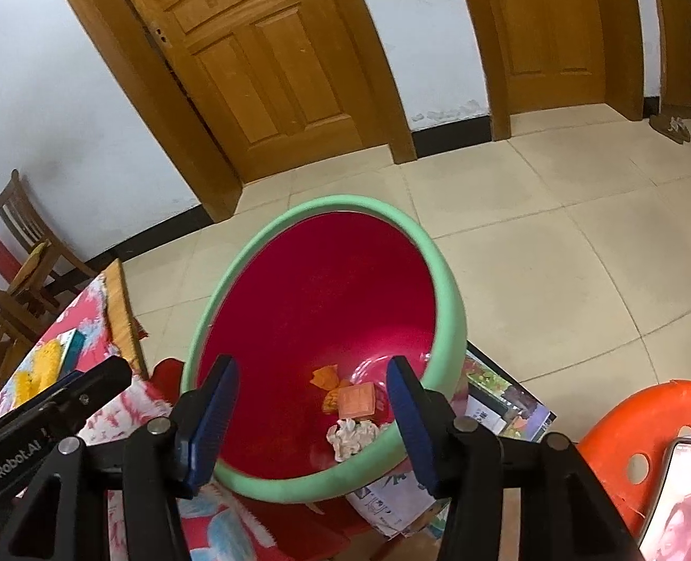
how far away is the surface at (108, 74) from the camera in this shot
862 mm
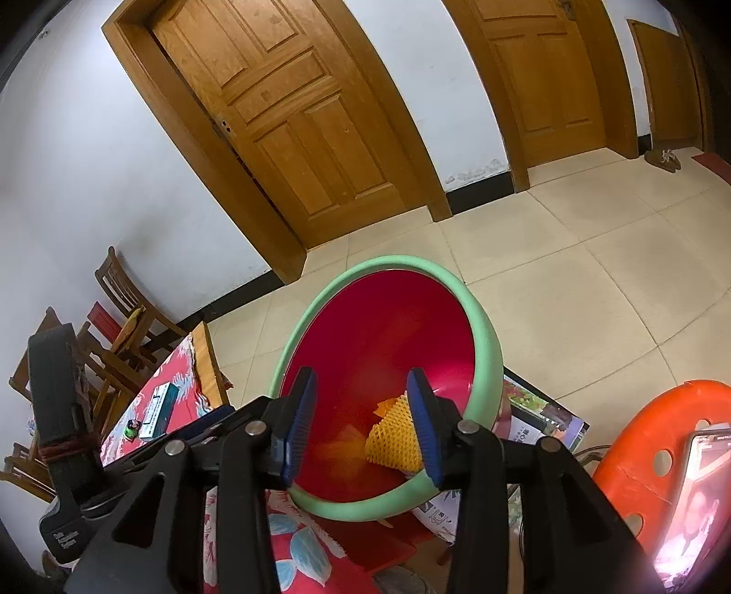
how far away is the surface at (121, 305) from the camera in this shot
1515 mm
